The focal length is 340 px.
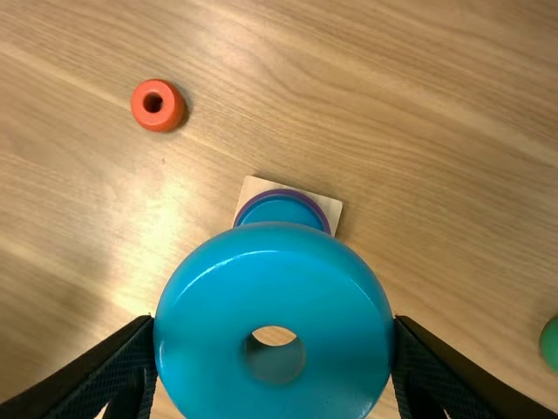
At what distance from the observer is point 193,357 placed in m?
0.084

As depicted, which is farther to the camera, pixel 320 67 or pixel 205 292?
pixel 320 67

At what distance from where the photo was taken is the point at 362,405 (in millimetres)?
85

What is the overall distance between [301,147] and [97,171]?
18.4cm

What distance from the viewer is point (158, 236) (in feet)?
1.001

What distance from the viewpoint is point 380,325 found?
8.1 cm

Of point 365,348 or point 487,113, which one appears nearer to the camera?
point 365,348

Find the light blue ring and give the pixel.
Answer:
[201,305]

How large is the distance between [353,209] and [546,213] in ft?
0.540

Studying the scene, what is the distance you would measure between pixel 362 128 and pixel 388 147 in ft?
0.090

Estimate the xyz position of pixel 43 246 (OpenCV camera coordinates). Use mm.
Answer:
(-214, 33, 311)

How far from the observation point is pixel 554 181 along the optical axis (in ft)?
0.934

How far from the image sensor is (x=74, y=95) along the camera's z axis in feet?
0.986

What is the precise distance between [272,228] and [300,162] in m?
0.214

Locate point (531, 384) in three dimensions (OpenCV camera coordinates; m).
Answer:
(0.229, 0.154, 0.297)

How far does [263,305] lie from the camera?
0.266 ft

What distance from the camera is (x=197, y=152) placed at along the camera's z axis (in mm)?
298
